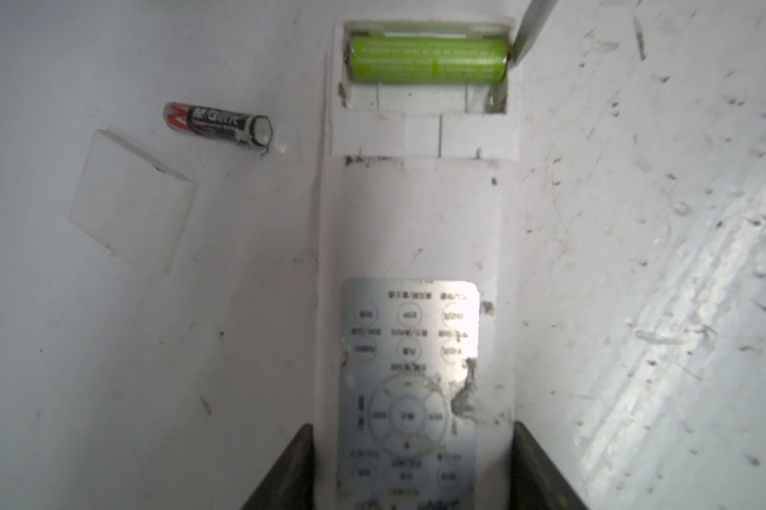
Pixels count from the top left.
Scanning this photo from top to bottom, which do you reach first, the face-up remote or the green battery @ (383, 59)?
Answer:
The green battery.
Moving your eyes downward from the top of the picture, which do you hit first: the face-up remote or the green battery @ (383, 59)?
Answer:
The green battery.
